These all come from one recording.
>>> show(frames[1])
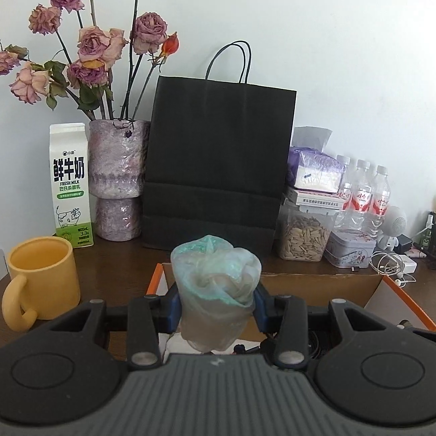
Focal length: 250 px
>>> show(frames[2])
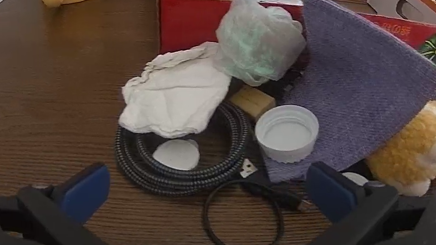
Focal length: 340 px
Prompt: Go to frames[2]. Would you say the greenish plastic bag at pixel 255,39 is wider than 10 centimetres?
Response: no

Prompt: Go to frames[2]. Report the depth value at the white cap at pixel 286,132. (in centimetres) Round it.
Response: 21

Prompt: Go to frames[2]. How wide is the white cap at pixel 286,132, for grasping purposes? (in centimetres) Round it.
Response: 4

